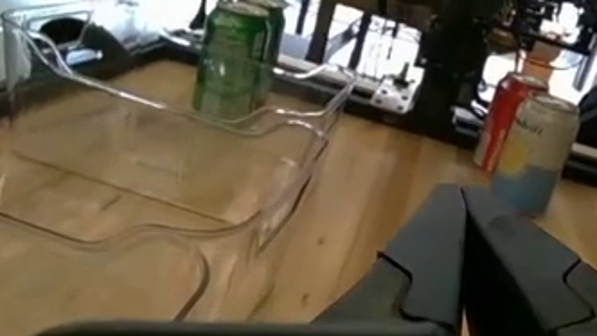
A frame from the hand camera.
Compute the depth difference, point <565, 173> minus point <258, 308>. Reply in plain English.

Point <565, 173> is 10.2 in farther back.

Determine whether point <101, 256> is positioned at a distance of less than 7 in from the camera.

No

Could you tell me how far apart point <565, 173> and point <101, 256> really are? Reply in plain English.

Looks like 18.6 in.

camera to point <457, 261> longer than camera to point <80, 265>?

No

How far does the camera sit from point <547, 119>? Reply in plain English.

That's 20.4 in.

I want to know how far point <258, 308> is from point <164, 87>. Reply in plain English.

My estimate is 12.5 in.

Find out if point <164, 87> is farther than 11 in from the camera

Yes

